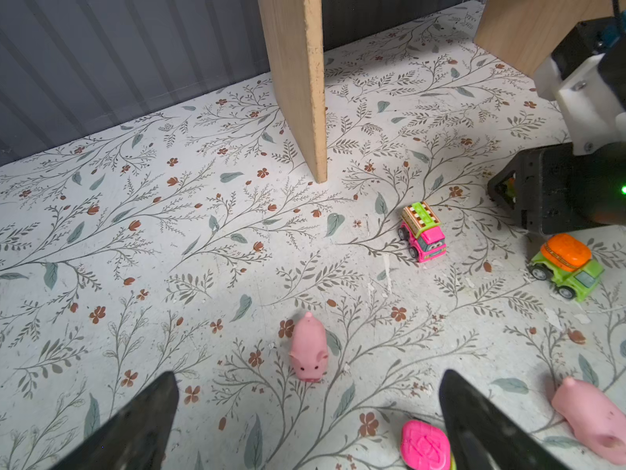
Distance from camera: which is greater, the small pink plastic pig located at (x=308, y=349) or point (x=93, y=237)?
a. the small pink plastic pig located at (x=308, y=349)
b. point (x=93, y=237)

b

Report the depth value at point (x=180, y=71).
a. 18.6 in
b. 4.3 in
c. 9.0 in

a

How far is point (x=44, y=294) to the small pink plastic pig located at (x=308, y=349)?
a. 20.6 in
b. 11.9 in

b

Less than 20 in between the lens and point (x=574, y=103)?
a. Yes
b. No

a

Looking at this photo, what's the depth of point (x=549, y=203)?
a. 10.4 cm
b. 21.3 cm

b

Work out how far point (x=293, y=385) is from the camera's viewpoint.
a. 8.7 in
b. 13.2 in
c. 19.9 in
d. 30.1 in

a

